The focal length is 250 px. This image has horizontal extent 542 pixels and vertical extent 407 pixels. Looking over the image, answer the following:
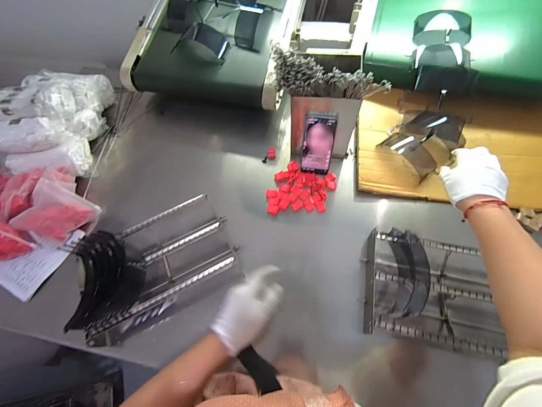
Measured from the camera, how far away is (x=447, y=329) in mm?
486

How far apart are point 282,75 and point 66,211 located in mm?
578

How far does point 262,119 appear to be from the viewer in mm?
777

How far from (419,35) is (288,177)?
0.559 meters

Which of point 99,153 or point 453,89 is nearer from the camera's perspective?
point 453,89

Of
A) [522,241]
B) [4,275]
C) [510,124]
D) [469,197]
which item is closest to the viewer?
[522,241]

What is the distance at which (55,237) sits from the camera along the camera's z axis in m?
0.584

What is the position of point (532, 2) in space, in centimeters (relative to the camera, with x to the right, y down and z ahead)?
(72.1, -55.4, 67.3)

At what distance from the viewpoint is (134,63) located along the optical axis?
2.458 feet

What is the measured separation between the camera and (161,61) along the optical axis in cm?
74.7

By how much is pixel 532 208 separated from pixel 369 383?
0.560 meters

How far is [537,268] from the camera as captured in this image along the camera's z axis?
32.4cm

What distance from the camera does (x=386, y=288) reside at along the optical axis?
20.95 inches

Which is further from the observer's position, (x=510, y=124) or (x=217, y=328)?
(x=510, y=124)

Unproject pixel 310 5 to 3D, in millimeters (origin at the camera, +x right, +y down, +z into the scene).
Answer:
(177, -890, 1100)

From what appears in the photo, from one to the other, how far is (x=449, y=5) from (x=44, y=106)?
114.7cm

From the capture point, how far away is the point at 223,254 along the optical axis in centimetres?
58.1

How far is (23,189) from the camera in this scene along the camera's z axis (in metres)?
0.591

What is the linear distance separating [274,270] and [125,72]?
73.9cm

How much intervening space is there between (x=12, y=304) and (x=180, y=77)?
2.246ft

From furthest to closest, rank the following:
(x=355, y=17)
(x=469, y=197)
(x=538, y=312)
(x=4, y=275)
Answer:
1. (x=355, y=17)
2. (x=4, y=275)
3. (x=469, y=197)
4. (x=538, y=312)

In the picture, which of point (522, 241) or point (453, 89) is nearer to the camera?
point (522, 241)

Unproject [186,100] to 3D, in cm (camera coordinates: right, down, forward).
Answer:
(-25.4, -31.0, 74.6)
